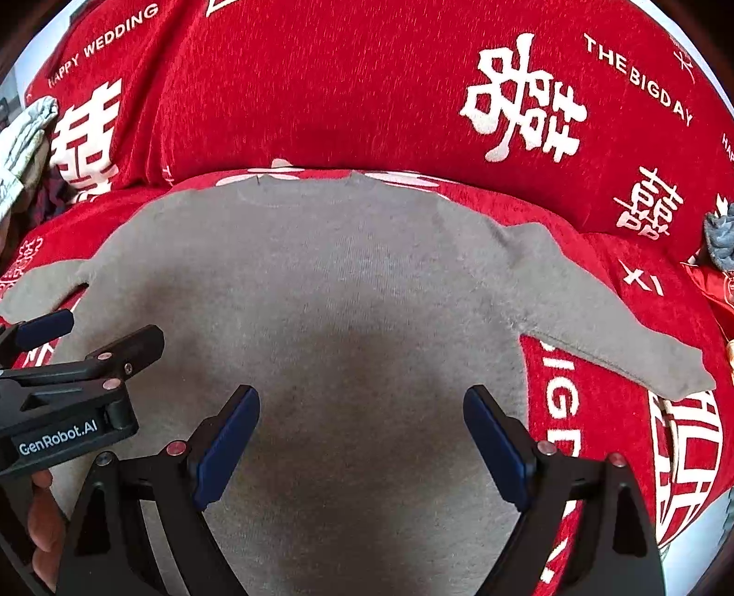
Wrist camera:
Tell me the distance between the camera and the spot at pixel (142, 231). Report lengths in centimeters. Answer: 26 centimeters
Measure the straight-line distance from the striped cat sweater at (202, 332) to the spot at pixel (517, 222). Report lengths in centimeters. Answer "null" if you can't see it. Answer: null
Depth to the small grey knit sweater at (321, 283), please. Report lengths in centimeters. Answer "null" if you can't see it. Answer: 21 centimeters
